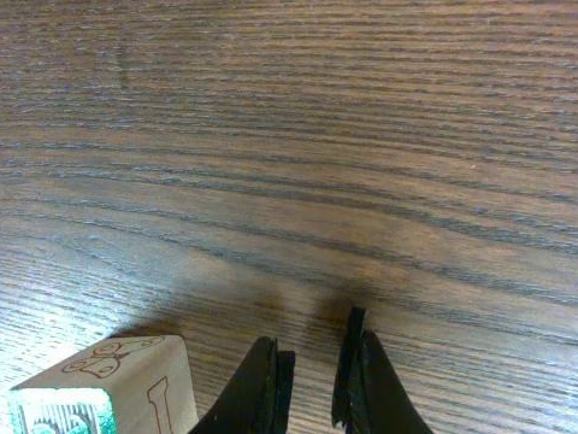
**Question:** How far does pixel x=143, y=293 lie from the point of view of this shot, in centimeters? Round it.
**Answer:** 11 cm from the camera.

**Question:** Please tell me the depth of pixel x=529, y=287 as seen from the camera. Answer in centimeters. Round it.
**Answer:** It's 9 cm away.

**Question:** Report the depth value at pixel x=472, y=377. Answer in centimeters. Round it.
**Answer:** 9 cm or so.

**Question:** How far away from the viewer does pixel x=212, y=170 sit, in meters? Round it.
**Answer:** That's 0.11 m.

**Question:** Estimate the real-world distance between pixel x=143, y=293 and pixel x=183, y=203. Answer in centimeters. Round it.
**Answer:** 3 cm

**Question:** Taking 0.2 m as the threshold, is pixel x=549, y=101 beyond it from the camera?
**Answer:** no

